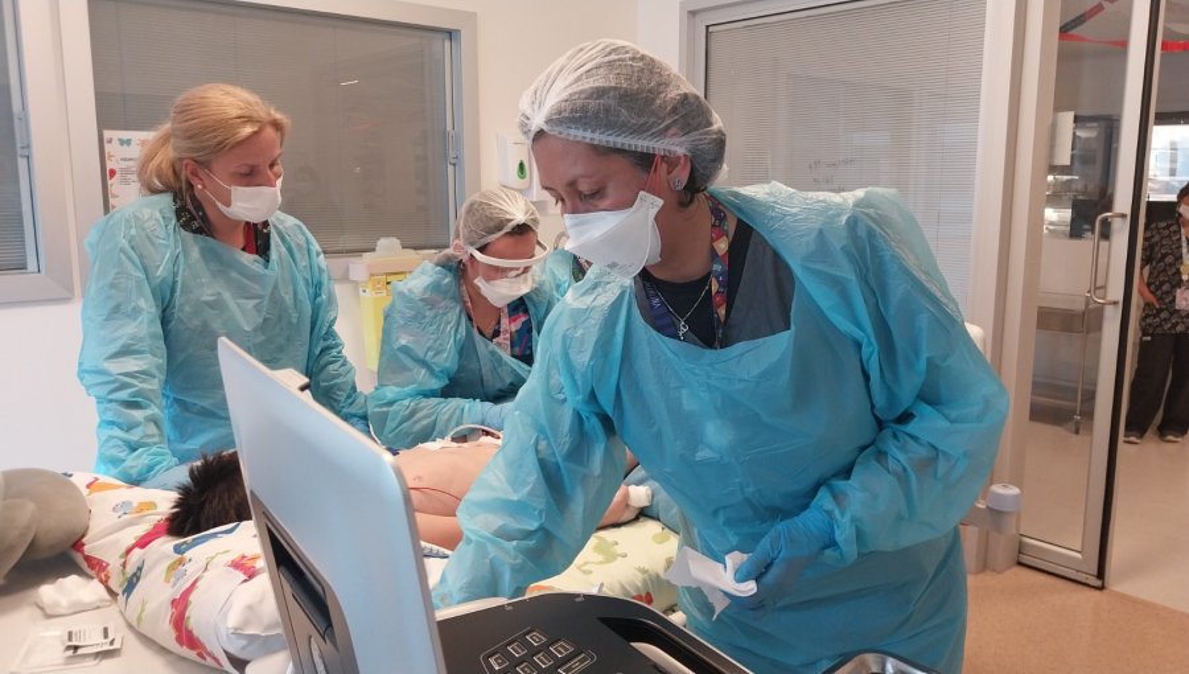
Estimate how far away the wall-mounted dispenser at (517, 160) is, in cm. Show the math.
Edge pixels: (514, 138), (516, 189)
True size ≈ 20.7 cm
Size in the image = √((516 − 514)² + (189 − 138)²) = 51 px
Focal length ≈ 880 px
Depth = focal length × true size / size in the image = 880 × 20.7 / 51 = 357.2 cm
